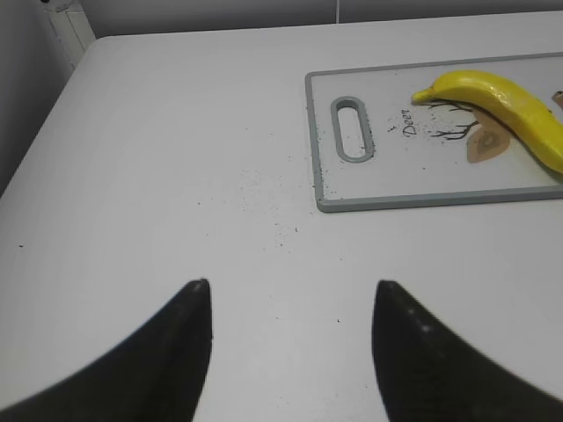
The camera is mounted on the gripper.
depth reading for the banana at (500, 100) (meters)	0.46
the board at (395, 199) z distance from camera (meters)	0.42
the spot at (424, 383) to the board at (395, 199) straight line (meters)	0.35
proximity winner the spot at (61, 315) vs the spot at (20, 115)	spot at (61, 315)
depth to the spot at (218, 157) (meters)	0.48
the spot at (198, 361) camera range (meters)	0.10
